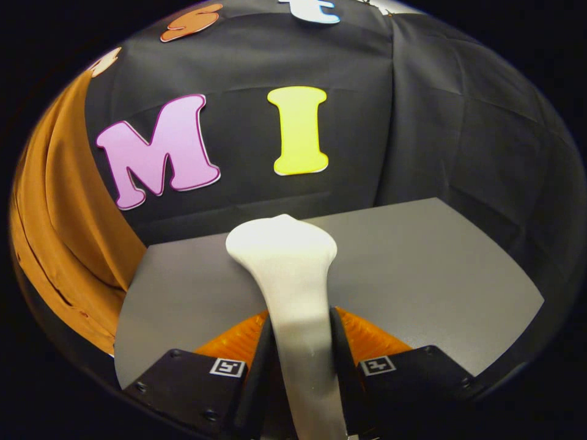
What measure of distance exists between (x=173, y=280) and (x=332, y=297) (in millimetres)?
171

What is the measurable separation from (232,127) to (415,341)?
620mm

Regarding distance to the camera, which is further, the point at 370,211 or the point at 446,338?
the point at 370,211

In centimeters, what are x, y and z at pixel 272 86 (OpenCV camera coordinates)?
(-6.7, -44.0, 44.9)

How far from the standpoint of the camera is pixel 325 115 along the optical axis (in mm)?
543

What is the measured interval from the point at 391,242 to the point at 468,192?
529 millimetres

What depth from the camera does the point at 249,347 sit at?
0.09 m

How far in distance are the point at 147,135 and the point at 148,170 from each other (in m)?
0.12

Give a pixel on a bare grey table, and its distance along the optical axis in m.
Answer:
(428,268), 0.175 m

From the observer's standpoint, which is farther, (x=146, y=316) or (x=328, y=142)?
(x=328, y=142)

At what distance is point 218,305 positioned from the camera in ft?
0.53

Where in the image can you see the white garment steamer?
(290, 268)

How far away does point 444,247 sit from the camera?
0.20 metres

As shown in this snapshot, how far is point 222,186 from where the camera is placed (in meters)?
0.57

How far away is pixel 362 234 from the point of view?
223 mm

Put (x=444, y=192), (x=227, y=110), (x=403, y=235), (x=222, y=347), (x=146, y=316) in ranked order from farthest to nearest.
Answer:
1. (x=444, y=192)
2. (x=227, y=110)
3. (x=403, y=235)
4. (x=146, y=316)
5. (x=222, y=347)

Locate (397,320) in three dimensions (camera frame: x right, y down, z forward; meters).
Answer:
(0.089, 0.099, 0.135)

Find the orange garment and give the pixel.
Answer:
(64, 244)

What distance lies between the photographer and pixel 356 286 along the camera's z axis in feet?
0.56

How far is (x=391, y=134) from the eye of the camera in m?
0.63
